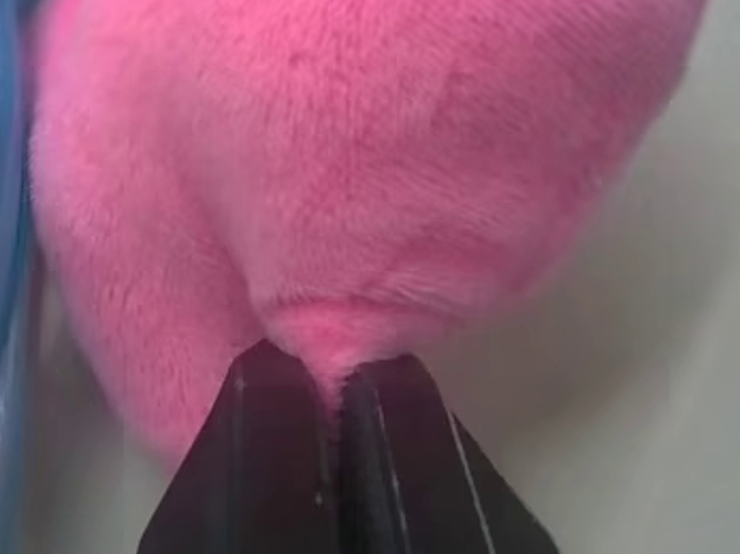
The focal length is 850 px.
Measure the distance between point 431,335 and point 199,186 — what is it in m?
0.029

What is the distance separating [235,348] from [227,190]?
0.020 m

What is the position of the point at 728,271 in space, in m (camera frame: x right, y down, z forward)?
(0.055, -0.001, 0.139)

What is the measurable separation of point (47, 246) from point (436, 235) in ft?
0.160

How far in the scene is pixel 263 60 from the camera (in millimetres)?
78

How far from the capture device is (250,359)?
7.9 centimetres

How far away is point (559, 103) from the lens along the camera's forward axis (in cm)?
7.9

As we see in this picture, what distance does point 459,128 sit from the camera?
0.257ft

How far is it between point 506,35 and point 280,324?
1.32 inches

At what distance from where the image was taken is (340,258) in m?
0.082

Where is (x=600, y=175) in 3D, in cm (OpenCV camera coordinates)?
(2.3, -1.0, 8.9)

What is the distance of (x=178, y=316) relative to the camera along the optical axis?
0.315 ft

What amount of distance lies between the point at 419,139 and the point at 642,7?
22 mm

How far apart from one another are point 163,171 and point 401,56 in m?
0.030

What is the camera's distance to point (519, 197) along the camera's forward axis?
84 millimetres

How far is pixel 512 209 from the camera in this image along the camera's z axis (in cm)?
8.5

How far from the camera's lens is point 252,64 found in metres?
0.078

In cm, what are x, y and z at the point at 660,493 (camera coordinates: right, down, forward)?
(4.3, 3.2, 12.9)
